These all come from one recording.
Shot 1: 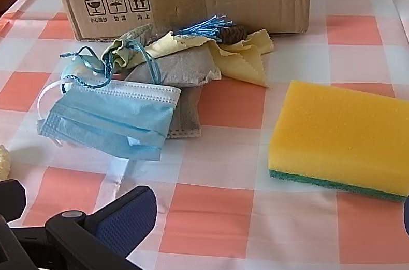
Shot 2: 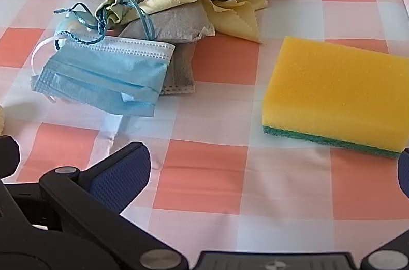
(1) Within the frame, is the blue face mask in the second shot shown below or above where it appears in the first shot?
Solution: above
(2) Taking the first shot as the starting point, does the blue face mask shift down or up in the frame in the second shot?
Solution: up
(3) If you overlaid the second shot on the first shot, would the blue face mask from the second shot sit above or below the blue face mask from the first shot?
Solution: above
